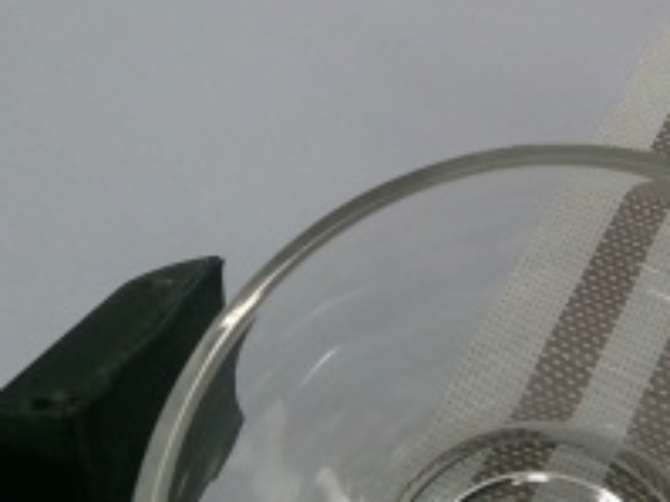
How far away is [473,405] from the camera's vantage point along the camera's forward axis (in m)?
0.14

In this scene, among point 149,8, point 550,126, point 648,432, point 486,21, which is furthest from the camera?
point 149,8

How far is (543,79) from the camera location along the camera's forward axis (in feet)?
0.63

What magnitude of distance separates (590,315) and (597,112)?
0.06m

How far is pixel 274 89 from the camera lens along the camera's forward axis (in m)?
0.21

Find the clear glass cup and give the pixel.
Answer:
(590, 439)

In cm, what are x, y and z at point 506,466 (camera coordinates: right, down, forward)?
(3.3, 4.1, 13.5)

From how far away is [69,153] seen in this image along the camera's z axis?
210 mm

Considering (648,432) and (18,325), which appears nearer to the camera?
(648,432)

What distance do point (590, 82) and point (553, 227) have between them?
0.170ft

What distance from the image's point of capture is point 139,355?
0.247ft

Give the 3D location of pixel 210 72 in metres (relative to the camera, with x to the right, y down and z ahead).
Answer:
(-0.034, -0.051, 0.217)

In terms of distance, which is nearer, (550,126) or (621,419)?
(621,419)

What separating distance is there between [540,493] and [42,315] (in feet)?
0.40

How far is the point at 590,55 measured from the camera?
193mm

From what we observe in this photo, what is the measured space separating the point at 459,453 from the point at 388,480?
0.01 metres

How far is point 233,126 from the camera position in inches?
8.05

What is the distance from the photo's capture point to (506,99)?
0.626ft
